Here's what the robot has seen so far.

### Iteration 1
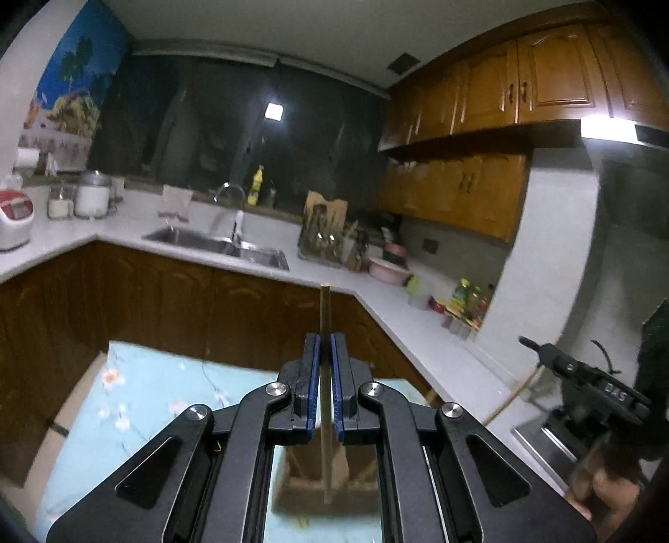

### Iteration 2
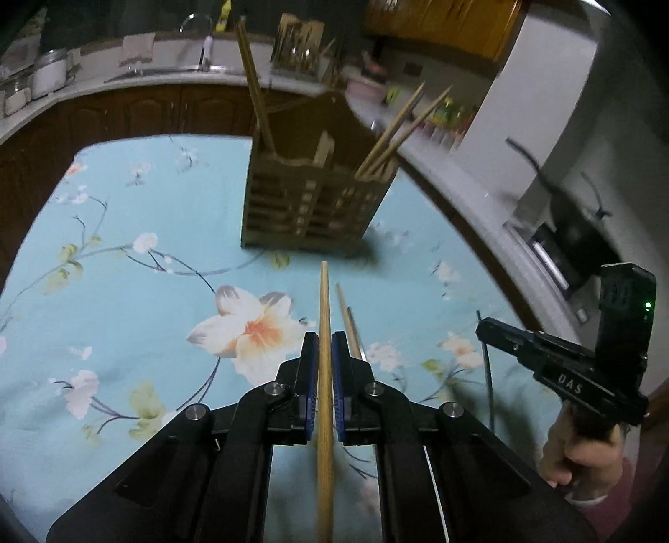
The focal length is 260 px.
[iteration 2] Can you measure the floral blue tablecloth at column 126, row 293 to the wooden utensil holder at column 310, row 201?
210 mm

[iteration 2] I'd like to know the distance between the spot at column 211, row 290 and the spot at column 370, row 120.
852 mm

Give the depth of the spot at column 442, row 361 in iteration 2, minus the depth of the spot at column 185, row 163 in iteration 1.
-1296 mm

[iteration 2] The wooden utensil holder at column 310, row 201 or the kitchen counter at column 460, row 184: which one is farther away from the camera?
the kitchen counter

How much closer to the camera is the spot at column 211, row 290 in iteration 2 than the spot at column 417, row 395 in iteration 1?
395 mm

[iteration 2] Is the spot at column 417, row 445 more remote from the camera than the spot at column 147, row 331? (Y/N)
N

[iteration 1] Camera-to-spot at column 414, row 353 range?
775 mm

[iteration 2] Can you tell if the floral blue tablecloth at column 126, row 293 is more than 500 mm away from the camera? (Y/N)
N

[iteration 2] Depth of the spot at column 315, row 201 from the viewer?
259 mm

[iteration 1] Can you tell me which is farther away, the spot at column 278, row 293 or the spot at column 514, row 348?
the spot at column 278, row 293

